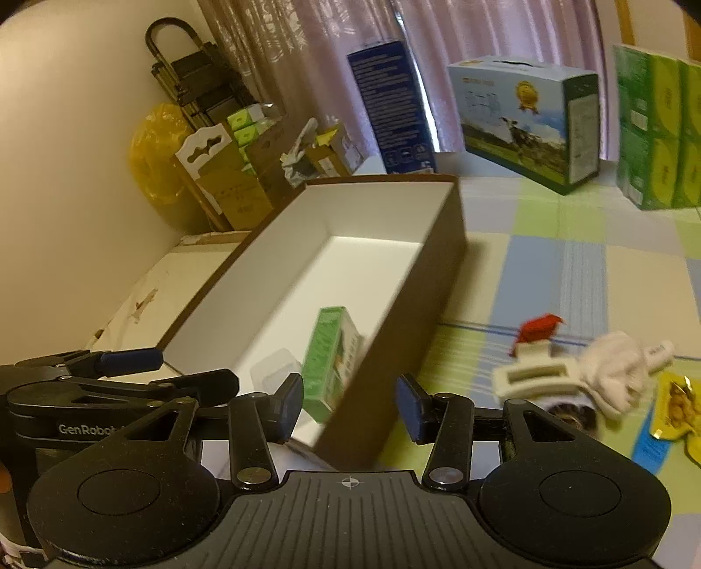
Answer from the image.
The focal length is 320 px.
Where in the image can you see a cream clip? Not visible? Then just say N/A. (532, 377)
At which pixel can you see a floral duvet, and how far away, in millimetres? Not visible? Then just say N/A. N/A
